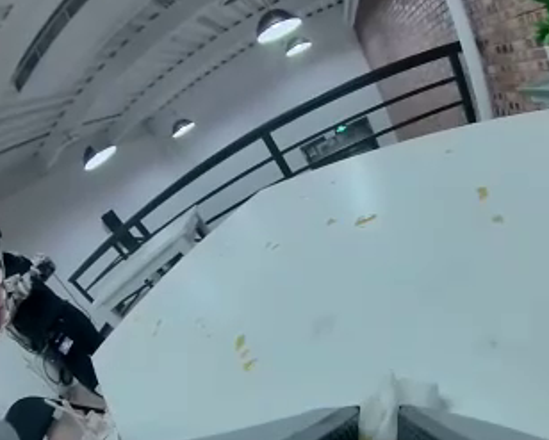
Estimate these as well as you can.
Q1. Check whether point column 195, row 399 lies at a greater depth than point column 170, row 98. Return a boolean.
A1. False

Q2. Estimate the camera's range to point column 535, row 191. (Unit: cm)
A2. 14.8

Q3. If you measured from the camera, would point column 475, row 43 or point column 216, row 45 be closer?
A3. point column 475, row 43

Q4. Where along the depth axis is point column 523, row 56, counting from the camera, in cm?
A4. 92.6

Q5. point column 155, row 257 further than 200 cm from cam
Return a boolean.
A5. False

Q6. How far apart, point to point, are point column 535, row 191 and point column 195, row 399, in cm?
A6. 32.4

Q7. Work out how far point column 523, row 56 is from point column 475, row 43. (Unit: cm)
A7. 34.2

